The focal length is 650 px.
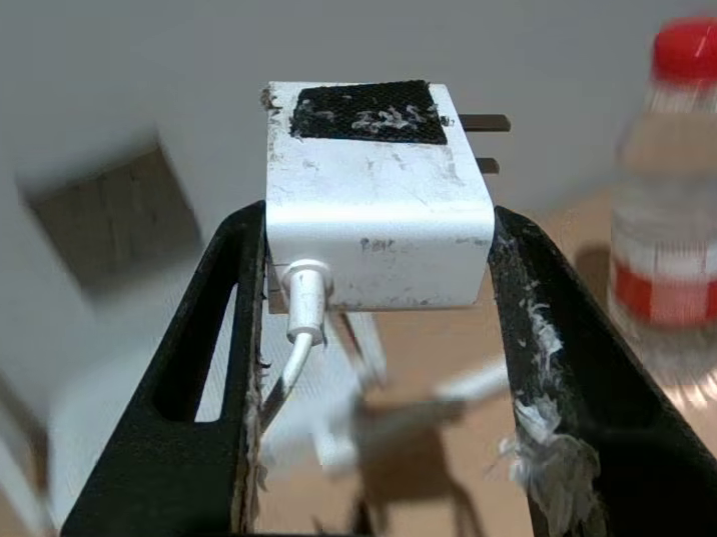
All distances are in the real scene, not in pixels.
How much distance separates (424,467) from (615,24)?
0.326m

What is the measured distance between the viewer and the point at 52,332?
0.418m

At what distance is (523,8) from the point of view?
0.430 metres

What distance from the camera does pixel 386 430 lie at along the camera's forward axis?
1.330 feet

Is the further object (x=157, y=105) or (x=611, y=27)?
(x=611, y=27)

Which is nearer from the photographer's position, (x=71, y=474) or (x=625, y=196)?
(x=625, y=196)

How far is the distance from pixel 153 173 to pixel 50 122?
62 millimetres

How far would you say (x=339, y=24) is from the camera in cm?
38.7

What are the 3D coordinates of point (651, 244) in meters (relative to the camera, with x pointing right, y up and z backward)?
(0.141, 0.012, -0.331)

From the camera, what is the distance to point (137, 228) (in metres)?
0.396

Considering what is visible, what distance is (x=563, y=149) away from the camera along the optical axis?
1.657ft

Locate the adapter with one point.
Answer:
[378,199]

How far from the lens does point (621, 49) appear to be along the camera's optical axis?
0.479 m

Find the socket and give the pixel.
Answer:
(112, 214)

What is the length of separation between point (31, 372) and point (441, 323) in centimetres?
27.7

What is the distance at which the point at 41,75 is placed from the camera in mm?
336

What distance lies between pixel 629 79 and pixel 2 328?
0.466 m

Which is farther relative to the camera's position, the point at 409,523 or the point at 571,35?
the point at 571,35

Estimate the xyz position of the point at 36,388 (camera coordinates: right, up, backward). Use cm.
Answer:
(-21.6, -8.0, -43.2)
